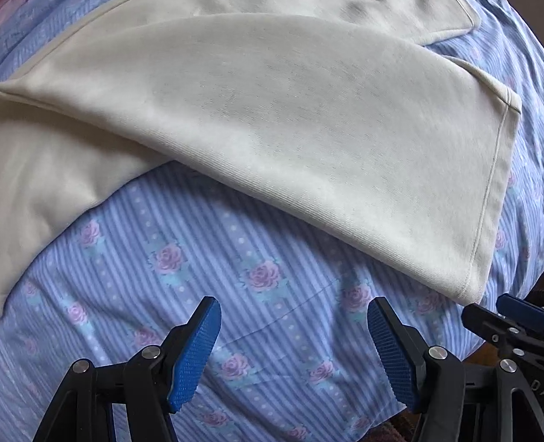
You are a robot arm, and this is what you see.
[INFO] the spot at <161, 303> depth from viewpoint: 162 mm.
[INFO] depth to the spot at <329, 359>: 169 mm.
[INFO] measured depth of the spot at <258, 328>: 166 mm.
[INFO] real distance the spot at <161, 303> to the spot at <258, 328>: 69 mm.
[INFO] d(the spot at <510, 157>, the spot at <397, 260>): 170 mm.
